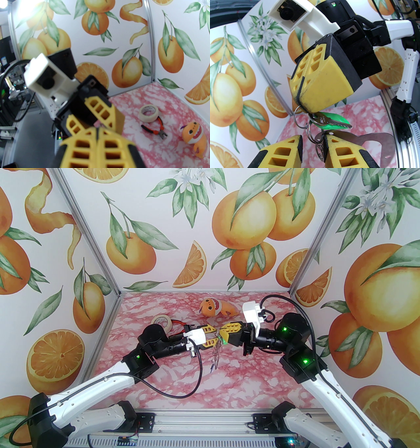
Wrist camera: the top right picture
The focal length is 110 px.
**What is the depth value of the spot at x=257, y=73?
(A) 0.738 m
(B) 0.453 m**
(A)

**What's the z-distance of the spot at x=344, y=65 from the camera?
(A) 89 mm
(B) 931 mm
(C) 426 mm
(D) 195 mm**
(A)

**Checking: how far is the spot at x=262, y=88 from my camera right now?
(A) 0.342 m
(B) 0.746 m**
(B)

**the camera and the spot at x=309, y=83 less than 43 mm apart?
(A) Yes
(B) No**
(B)

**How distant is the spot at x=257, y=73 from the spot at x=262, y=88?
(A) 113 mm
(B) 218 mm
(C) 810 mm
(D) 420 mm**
(A)

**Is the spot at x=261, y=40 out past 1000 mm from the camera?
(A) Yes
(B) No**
(B)

